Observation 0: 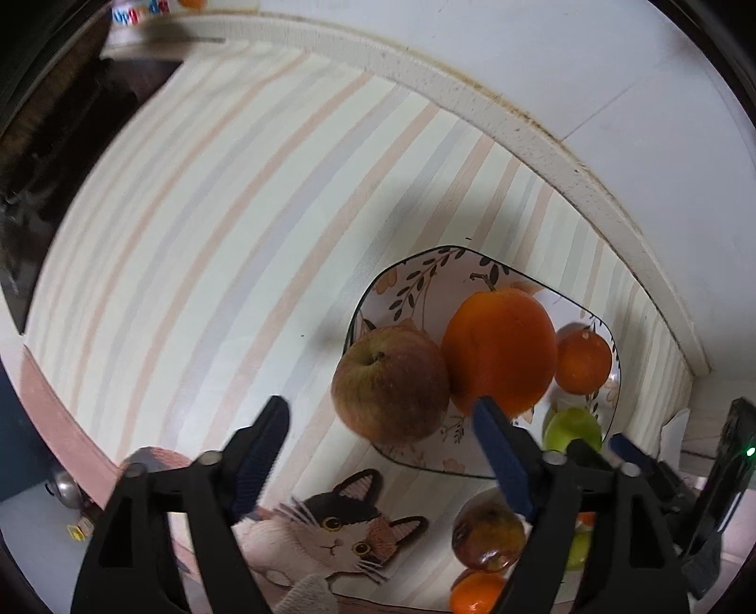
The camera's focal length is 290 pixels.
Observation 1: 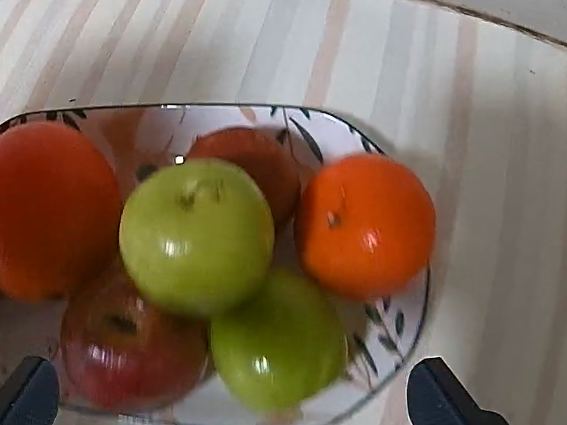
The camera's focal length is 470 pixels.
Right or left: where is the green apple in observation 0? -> right
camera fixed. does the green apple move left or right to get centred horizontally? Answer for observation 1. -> right
